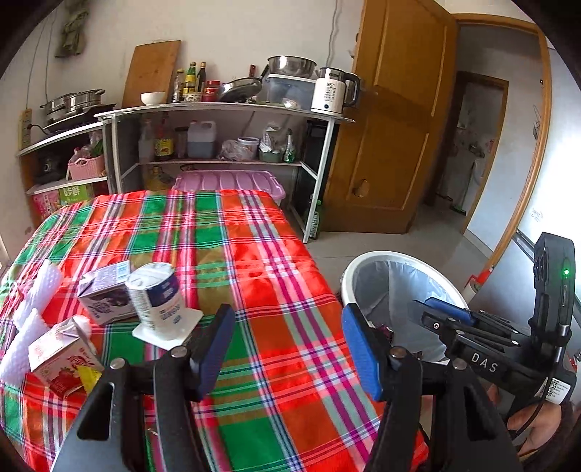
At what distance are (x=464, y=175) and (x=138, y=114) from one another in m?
3.978

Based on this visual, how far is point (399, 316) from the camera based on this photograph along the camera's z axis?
0.406 meters

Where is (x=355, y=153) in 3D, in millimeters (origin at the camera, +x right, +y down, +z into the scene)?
(388, -551, 1153)

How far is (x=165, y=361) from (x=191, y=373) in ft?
0.036

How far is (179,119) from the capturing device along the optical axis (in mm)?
993

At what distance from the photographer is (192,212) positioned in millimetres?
399

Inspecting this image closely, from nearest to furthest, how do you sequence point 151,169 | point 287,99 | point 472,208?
point 287,99
point 151,169
point 472,208

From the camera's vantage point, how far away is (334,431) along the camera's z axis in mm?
144

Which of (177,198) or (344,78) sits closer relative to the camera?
(177,198)

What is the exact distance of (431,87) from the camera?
36.22 inches

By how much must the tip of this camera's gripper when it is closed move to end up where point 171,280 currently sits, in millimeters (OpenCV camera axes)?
(-100, -9, 45)

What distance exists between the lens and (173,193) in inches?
16.65

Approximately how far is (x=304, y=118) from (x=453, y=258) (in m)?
1.590

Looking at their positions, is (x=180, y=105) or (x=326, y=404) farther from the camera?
(x=180, y=105)

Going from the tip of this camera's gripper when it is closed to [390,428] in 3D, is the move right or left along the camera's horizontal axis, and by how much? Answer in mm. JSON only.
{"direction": "right", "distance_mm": 27}

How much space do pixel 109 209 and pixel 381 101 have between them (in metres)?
1.318

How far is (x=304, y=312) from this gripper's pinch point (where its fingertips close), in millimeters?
133

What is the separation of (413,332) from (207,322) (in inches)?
14.92

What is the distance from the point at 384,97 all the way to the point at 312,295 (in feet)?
4.088

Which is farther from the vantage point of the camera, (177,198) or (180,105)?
(180,105)

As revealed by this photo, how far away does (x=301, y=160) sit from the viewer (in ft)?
4.269

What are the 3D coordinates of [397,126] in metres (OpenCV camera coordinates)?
(0.663, -0.743, 1.074)

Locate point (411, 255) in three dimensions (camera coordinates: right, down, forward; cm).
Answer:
(87.6, 4.1, 140.1)

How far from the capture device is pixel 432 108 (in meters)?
1.011

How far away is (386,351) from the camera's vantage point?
7.6cm

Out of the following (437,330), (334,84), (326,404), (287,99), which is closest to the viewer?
(437,330)

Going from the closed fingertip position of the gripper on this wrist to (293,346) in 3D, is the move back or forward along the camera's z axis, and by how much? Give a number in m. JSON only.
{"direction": "forward", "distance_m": 0.086}
